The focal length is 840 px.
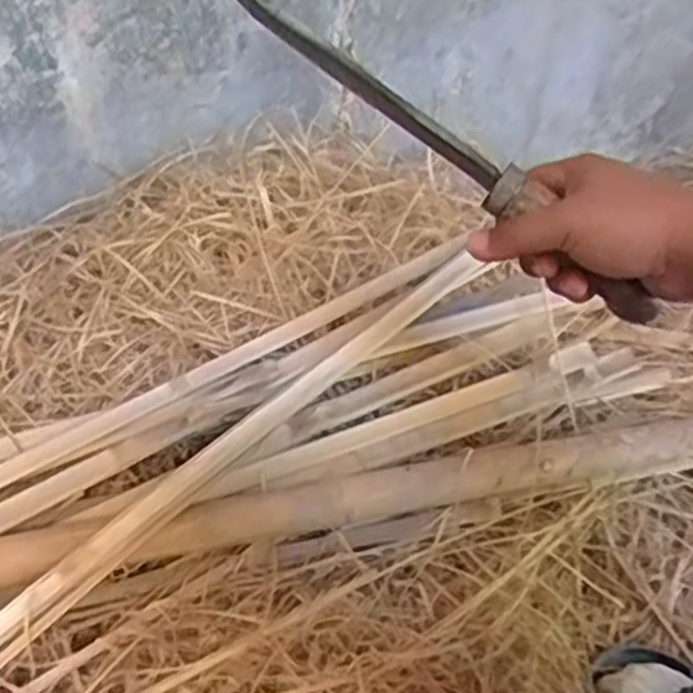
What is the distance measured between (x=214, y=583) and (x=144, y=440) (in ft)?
0.459

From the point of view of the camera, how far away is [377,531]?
715 mm

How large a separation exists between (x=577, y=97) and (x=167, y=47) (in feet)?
1.709

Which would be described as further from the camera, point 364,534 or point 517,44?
point 517,44

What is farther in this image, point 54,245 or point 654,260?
point 54,245

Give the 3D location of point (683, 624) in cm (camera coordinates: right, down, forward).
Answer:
(31.1, 25.7, 76.7)

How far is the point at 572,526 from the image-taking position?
759 mm

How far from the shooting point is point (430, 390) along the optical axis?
0.820 meters

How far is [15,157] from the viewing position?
732 millimetres

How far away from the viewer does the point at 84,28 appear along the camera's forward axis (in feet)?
2.237

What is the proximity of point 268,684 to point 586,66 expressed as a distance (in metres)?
0.776

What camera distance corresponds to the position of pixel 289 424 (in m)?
0.762

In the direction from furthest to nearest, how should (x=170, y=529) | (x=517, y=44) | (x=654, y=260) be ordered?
(x=517, y=44)
(x=170, y=529)
(x=654, y=260)

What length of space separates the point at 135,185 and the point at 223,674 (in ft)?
1.459

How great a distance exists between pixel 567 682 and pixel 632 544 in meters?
0.176

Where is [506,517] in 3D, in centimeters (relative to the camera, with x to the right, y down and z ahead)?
(14.4, 15.5, 75.0)

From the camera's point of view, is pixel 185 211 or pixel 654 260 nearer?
pixel 654 260

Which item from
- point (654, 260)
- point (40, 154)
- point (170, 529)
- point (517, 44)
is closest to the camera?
point (654, 260)

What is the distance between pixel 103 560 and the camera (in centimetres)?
65.0

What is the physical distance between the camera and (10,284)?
772 millimetres

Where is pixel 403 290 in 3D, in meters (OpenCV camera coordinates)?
(0.056, -0.055, 0.833)

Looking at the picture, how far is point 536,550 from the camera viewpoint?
2.418 feet

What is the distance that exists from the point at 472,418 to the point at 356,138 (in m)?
0.318
